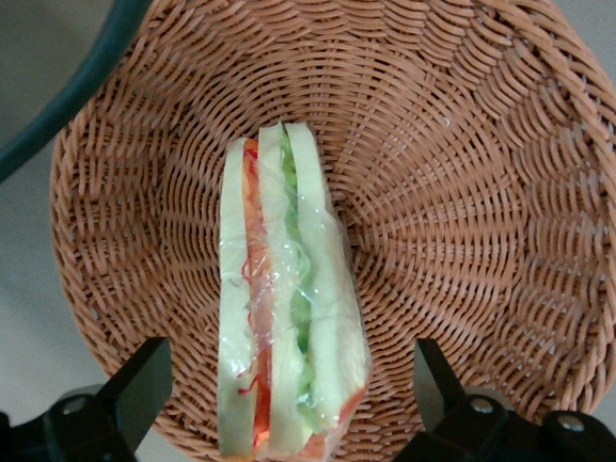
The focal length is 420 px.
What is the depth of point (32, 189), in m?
0.292
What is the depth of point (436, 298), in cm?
23.2
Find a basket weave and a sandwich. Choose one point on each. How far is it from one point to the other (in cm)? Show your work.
Basket weave: pixel (484, 185), depth ~ 21.5 cm
Sandwich: pixel (286, 312), depth ~ 15.4 cm
Offset in the image plane ~ 11.0 cm
Depth offset = 21.5 - 15.4 = 6.1 cm
Distance = sqrt(offset in the image plane**2 + depth offset**2) = sqrt(11.0**2 + 6.1**2) = 12.6 cm
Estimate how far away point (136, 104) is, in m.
0.222
